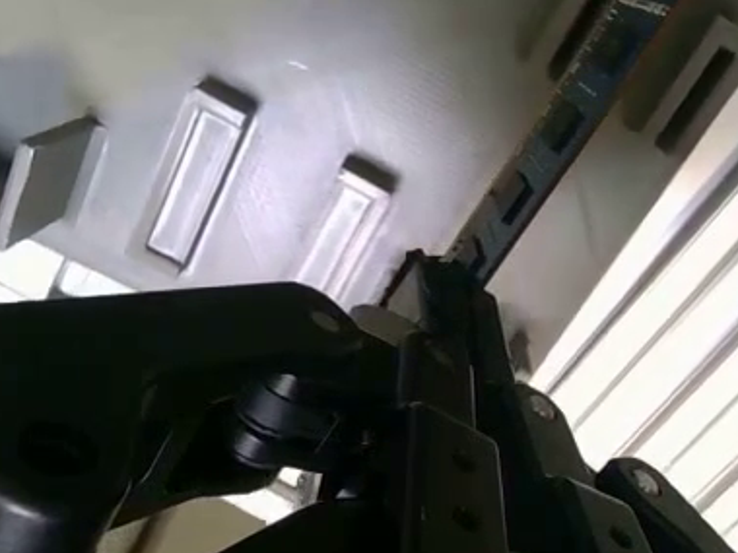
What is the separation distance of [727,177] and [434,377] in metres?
0.167

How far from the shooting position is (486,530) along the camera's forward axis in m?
0.079

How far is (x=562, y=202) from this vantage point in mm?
236

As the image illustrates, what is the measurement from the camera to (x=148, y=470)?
0.296 ft

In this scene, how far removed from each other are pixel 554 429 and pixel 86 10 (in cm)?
18.7

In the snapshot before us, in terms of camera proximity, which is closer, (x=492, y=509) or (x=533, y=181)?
(x=492, y=509)

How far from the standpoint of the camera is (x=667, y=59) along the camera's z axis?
218 mm

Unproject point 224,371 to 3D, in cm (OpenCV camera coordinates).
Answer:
(-1.7, 1.1, 9.1)

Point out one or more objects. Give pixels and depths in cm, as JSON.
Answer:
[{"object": "grey holder plate", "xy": [284, 61], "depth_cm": 23.0}]

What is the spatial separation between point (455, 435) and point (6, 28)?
0.204 m

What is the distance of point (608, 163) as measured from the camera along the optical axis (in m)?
0.231

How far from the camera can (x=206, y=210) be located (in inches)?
9.66

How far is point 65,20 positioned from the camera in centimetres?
23.3

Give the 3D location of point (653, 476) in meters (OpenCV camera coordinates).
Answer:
(0.043, 0.031, 0.112)

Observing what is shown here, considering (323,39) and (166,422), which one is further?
(323,39)

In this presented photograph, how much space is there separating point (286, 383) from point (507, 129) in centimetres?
15.4

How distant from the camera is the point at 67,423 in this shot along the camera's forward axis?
7.4 centimetres

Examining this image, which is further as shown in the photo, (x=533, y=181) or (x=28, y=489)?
(x=533, y=181)
